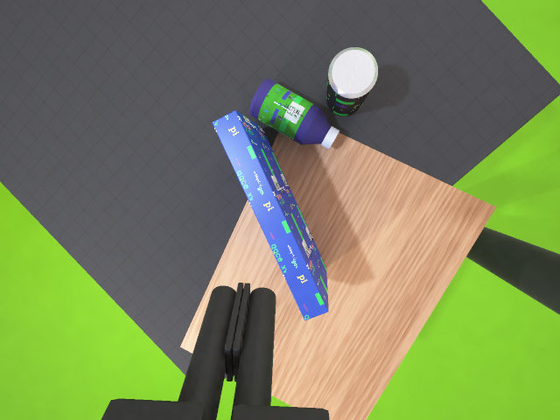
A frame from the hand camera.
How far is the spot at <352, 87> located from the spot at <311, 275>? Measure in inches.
Around 8.2 inches.
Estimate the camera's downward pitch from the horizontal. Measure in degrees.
Around 79 degrees.
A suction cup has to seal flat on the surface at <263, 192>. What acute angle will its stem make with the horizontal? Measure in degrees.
Around 90 degrees.
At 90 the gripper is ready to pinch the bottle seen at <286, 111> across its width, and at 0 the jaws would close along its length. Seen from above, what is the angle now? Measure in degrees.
Around 27 degrees.
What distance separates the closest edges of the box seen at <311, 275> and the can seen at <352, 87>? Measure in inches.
Around 4.0 inches.
